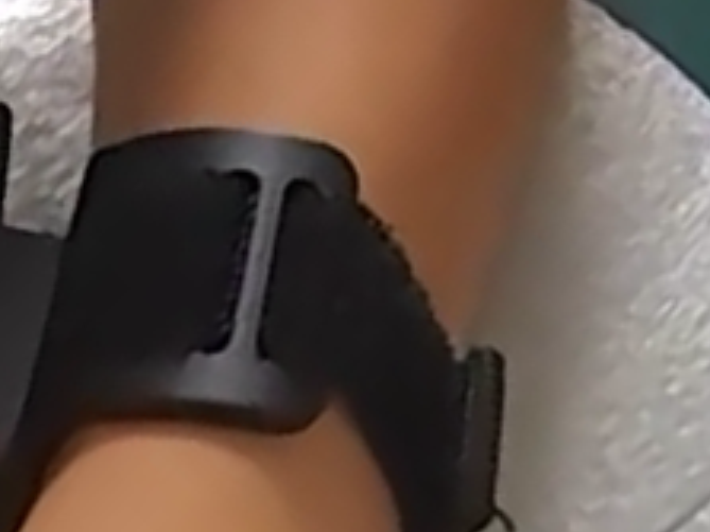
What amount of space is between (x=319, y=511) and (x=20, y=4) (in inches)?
5.34

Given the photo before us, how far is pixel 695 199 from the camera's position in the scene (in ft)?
0.883

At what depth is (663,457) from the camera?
24.4 centimetres

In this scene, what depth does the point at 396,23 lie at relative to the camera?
22.5 centimetres

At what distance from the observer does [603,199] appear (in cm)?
26.7

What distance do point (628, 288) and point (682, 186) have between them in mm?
22

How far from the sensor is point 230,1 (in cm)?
21.6

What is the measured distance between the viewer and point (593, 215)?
26.5 cm

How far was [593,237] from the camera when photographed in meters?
0.262

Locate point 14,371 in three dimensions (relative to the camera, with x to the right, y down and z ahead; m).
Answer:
(-0.039, 0.012, 0.206)

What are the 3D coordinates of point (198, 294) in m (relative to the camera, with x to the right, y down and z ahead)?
(-0.016, 0.003, 0.184)

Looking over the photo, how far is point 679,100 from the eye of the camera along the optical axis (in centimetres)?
28.0

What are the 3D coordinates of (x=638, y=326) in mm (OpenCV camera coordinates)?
(40, 8, 254)

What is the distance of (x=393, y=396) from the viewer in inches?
7.74

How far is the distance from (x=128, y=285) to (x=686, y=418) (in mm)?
93
